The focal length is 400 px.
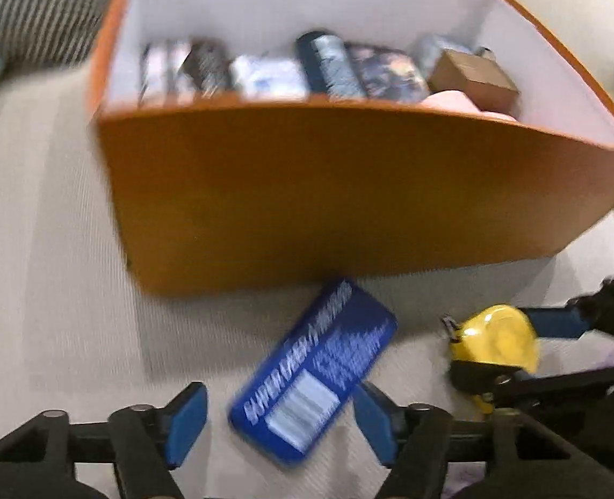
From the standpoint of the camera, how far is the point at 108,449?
0.261ft

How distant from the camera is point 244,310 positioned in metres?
0.201

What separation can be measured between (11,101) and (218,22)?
169 millimetres

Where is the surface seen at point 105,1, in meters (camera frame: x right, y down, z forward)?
(-0.156, -0.207, 0.247)

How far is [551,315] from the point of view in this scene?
0.632ft

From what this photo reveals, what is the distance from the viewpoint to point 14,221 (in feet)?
0.622

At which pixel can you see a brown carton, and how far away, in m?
(474, 77), 0.245 m

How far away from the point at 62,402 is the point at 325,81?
0.237 metres

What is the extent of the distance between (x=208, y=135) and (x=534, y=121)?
26.3cm

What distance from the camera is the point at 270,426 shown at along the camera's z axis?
15.7 cm

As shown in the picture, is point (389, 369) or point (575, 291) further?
point (575, 291)

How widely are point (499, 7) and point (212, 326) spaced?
0.332 meters

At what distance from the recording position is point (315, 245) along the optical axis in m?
0.179

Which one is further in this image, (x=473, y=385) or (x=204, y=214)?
(x=473, y=385)

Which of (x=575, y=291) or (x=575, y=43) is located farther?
(x=575, y=43)

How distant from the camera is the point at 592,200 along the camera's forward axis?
7.75 inches

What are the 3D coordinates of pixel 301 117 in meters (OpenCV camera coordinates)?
(-0.001, -0.038, 0.112)

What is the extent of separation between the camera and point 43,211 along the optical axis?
0.197 m

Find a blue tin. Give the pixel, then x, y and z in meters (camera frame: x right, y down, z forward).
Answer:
(315, 373), at (0.004, 0.055, 0.173)
